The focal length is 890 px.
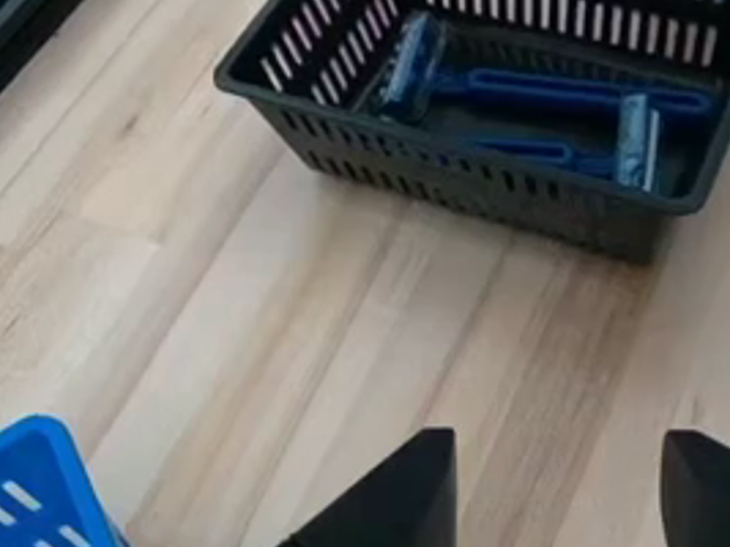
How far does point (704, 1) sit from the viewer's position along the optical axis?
0.959 ft

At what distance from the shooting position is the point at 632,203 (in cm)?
23.6

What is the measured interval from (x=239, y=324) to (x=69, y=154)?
11.1 cm

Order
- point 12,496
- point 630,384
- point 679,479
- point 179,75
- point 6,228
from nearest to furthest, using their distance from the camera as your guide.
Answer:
1. point 679,479
2. point 12,496
3. point 630,384
4. point 6,228
5. point 179,75

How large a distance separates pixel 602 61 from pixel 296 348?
156 mm

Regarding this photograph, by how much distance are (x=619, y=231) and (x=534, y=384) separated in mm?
52

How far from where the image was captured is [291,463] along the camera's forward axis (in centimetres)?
26.3

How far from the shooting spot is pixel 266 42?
11.65 inches

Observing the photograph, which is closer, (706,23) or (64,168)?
(706,23)

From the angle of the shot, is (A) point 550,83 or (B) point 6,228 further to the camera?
(B) point 6,228

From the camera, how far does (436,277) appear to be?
29.0 cm

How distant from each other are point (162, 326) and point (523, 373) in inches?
4.72

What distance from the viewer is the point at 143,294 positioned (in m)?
0.31

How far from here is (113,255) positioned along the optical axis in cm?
32.3

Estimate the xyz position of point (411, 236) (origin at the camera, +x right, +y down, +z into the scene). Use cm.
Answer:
(1.7, -1.2, 30.0)

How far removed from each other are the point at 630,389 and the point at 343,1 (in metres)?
0.17

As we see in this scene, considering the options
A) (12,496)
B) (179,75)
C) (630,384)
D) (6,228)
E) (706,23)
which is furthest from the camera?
(179,75)

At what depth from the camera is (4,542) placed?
239 millimetres

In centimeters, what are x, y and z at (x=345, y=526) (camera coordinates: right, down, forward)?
(-0.2, 2.3, 7.9)

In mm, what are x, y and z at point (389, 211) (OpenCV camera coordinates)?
(9, -21, 308)

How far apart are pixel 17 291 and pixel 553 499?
0.20 metres

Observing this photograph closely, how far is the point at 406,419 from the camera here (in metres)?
0.26

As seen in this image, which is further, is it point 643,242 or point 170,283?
point 170,283
